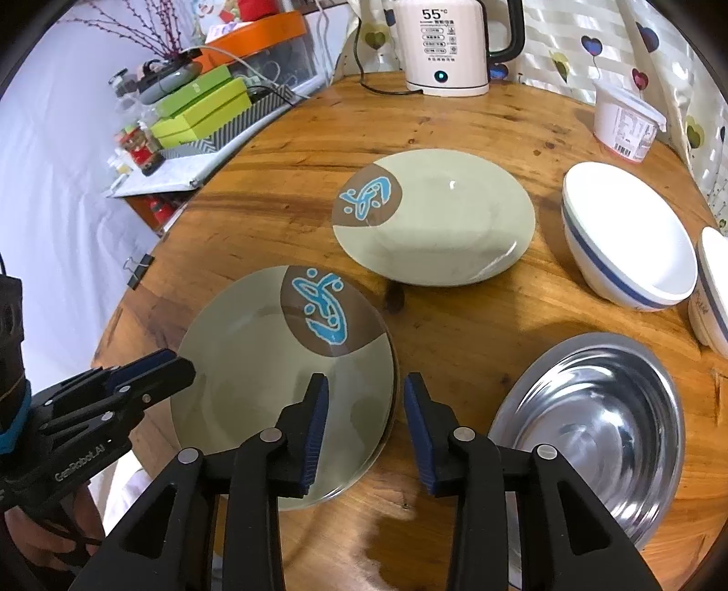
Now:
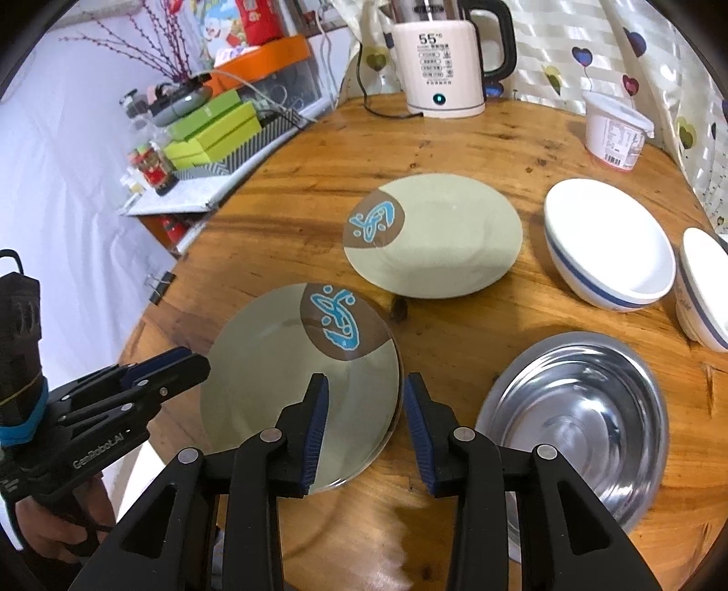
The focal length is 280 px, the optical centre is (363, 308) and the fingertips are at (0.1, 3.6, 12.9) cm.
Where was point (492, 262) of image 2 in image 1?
[501, 247]
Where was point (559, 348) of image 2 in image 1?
[578, 351]
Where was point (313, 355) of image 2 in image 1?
[295, 350]
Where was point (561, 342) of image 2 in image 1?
[580, 344]
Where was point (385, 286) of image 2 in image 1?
[379, 270]
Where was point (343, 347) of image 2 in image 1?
[328, 341]
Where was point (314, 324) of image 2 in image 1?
[296, 313]
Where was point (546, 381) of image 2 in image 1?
[561, 386]
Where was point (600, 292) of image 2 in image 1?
[623, 288]
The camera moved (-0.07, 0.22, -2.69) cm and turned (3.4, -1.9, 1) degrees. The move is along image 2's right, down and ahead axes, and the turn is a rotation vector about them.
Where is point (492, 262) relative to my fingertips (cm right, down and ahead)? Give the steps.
In image 1: (501, 247)
Lens distortion: too large to triangulate
Depth ≈ 18.8 cm
Right of the camera ≈ 9.4 cm
Down from the camera ≈ -3.4 cm
From the fingertips = (right, down, depth) - fingertips = (9.4, -3.4, 18.8) - (0.1, 3.6, 12.9) = (9.3, -7.0, 5.9) cm
Between the fingers? no
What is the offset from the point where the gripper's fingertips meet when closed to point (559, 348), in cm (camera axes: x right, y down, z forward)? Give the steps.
In image 1: (578, 351)
Lens distortion: too large to triangulate
Depth ≈ 12.2 cm
Right of the camera ≈ 10.5 cm
Down from the camera ≈ 2.1 cm
From the fingertips = (right, down, depth) - fingertips = (10.5, 2.1, 12.2) - (0.1, 3.6, 12.9) = (10.4, -1.5, -0.7) cm
Between the fingers? no
